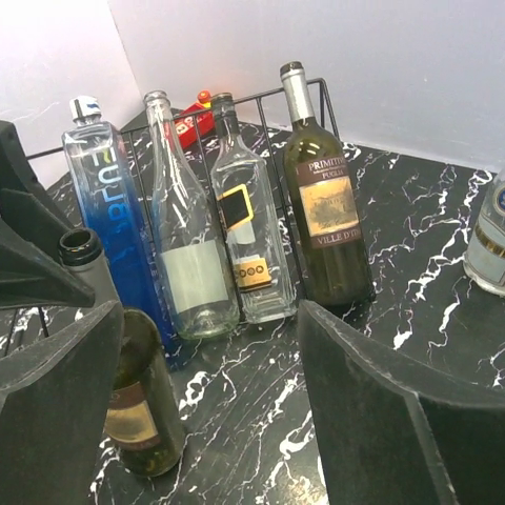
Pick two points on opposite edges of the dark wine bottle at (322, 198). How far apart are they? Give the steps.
Real span ≈ 31.1 cm
Edges: (297, 62), (343, 311)
Apparent span = √((343 - 297)² + (311 - 62)²) = 253 px
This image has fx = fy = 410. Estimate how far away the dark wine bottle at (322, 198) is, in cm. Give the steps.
Depth = focal length · real span / apparent span = 410 · 31.1 / 253 = 50.4 cm
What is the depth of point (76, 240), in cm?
28.4
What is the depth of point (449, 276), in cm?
53.0
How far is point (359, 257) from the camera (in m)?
0.483
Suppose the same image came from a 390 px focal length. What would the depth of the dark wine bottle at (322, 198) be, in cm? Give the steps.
Depth = focal length · real span / apparent span = 390 · 31.1 / 253 = 47.9 cm
